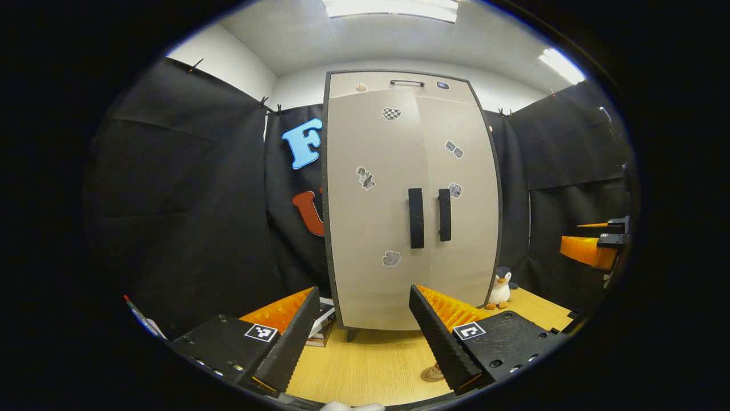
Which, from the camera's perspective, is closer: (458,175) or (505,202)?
(458,175)

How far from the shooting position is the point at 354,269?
42.1 centimetres

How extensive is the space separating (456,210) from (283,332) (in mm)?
439

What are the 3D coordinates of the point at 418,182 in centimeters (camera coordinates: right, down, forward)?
(10.7, -6.4, 38.4)

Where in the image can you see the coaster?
[431, 375]

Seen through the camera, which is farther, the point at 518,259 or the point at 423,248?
the point at 518,259

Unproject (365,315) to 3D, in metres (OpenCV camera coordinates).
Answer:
(-0.010, 0.333, 0.432)

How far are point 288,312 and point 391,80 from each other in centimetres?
62.1

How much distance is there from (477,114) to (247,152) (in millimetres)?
1001

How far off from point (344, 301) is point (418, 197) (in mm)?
357

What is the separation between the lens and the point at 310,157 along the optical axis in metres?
0.97

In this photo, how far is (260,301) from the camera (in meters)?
0.73

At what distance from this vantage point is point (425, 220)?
15.04 inches

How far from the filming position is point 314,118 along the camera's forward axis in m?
0.94

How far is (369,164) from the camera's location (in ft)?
1.32

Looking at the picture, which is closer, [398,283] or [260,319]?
[260,319]

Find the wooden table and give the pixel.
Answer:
(370, 366)

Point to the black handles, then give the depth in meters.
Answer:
(416, 217), 0.382 meters

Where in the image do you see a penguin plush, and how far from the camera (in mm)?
[501,287], 533 mm

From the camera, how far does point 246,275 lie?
0.69 m

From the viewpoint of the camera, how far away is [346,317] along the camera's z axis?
1.451 feet
